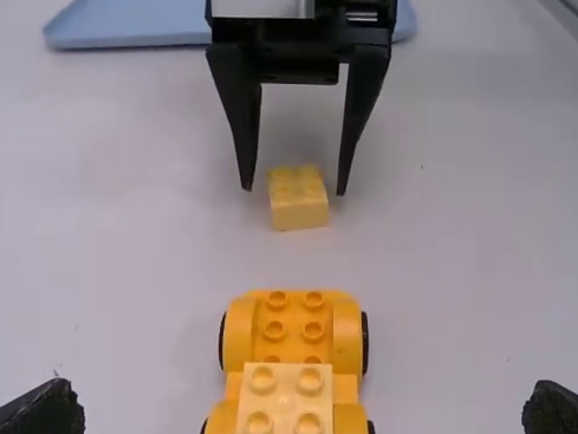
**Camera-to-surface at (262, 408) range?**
about 0.149 m

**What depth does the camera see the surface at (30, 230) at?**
about 0.277 m

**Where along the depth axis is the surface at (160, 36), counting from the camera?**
about 0.454 m

